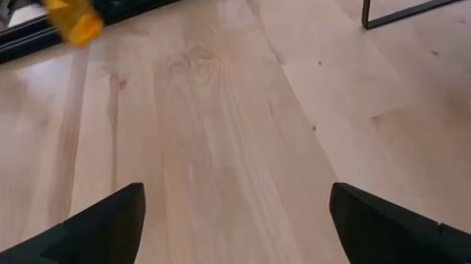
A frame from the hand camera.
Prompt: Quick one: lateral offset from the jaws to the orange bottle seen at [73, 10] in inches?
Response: Best guess: 5.5 in left.

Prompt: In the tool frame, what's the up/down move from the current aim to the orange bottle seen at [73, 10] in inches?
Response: Approximately 2.6 in up.

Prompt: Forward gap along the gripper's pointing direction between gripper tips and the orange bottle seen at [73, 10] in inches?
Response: Close to 9.4 in.

